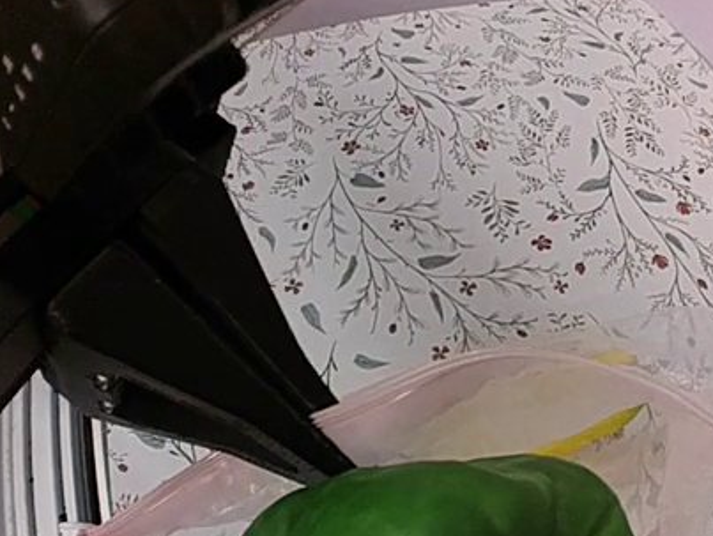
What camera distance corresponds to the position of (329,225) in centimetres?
52.4

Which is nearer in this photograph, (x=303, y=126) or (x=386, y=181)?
(x=386, y=181)

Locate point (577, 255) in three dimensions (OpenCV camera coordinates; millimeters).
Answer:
(184, -12, 480)

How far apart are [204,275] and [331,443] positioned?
45 millimetres

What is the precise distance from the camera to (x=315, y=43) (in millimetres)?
697

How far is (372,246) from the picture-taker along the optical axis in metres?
0.506

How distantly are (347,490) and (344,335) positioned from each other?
37.0 cm

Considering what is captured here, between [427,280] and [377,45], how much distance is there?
0.342 m

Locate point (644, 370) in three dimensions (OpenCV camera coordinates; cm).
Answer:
(21.6, 7.6, 41.3)

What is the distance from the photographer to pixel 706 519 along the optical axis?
0.339 metres

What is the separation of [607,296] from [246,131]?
1.273 ft

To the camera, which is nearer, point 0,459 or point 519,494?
point 519,494

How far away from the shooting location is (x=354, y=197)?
540 millimetres

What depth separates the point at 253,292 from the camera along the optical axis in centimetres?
12.6

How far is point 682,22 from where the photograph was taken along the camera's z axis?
661 millimetres

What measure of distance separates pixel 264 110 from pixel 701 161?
45.8 cm

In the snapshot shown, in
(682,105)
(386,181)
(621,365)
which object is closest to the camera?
(621,365)

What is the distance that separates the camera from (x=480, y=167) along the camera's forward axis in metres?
0.548

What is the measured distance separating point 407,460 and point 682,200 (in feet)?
1.604

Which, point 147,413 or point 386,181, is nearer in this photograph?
point 147,413

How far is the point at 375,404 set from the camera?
0.125m

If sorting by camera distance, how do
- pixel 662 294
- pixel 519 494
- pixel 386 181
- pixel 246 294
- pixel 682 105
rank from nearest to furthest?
pixel 519 494
pixel 246 294
pixel 662 294
pixel 386 181
pixel 682 105

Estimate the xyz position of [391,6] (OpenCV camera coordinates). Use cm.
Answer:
(4.0, -35.7, 77.0)
